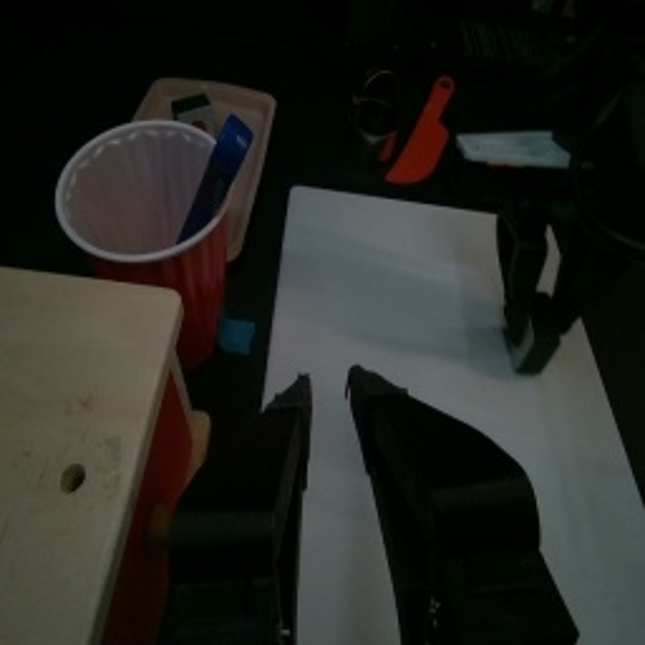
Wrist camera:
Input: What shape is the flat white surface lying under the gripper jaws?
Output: It is rectangular with rounded corners.
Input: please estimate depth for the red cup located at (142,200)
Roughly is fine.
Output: The camera is 282 millimeters from the red cup located at (142,200).
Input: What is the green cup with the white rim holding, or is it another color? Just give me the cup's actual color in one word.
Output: Red
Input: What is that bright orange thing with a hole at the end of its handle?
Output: A plastic knife or spreader
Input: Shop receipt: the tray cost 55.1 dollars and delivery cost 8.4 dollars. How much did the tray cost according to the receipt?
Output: 55.1 dollars
